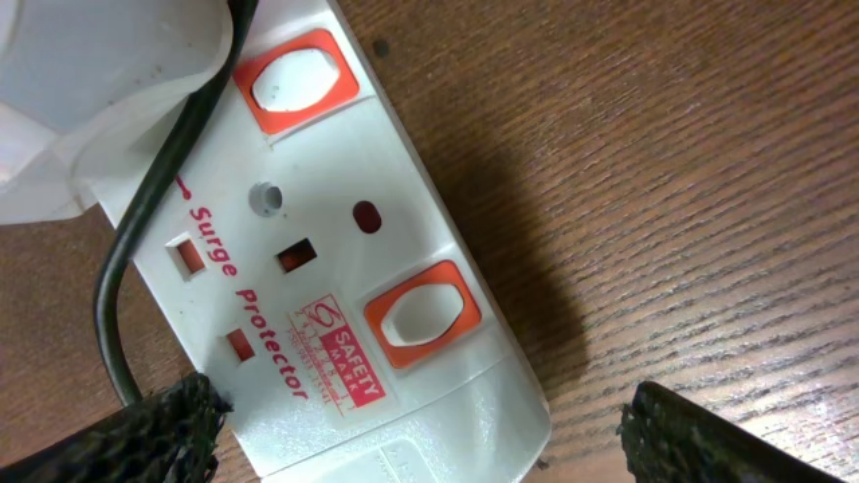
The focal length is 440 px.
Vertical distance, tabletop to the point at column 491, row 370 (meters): 0.02
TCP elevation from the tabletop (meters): 0.02
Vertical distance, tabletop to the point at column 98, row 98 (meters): 0.05
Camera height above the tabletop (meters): 0.11
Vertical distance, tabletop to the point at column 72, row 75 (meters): 0.05
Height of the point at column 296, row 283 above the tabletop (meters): 0.03
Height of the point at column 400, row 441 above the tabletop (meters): 0.03
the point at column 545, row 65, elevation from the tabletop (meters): 0.00
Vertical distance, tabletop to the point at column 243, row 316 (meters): 0.03
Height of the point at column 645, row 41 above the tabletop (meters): 0.00
